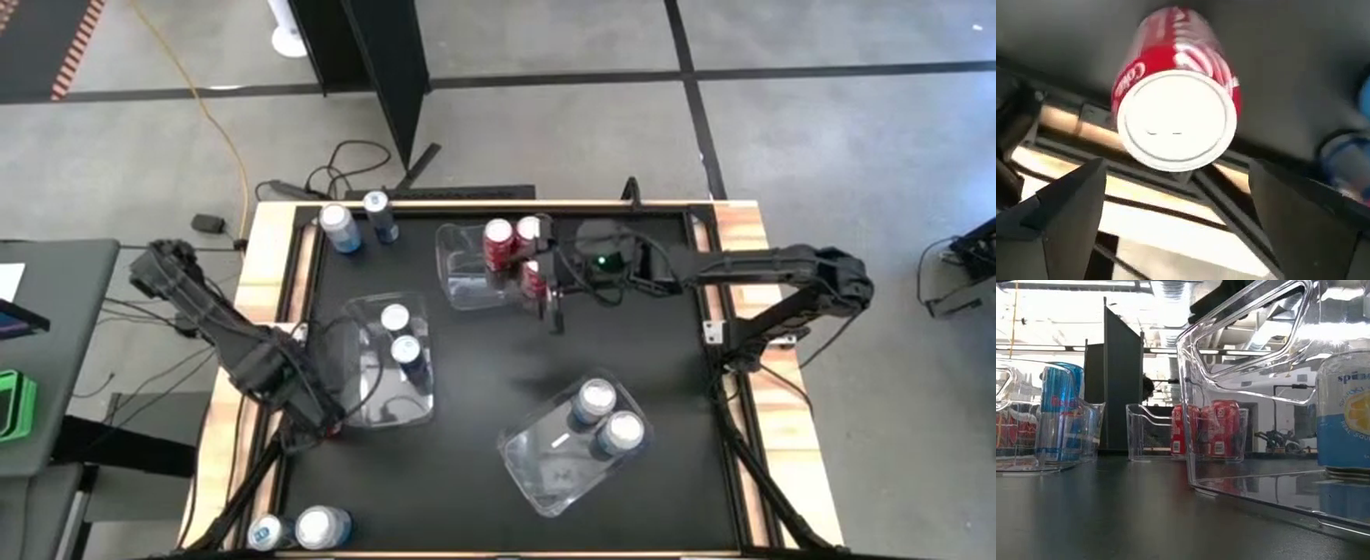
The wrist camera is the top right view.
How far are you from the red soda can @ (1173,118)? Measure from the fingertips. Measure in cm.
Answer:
4.1
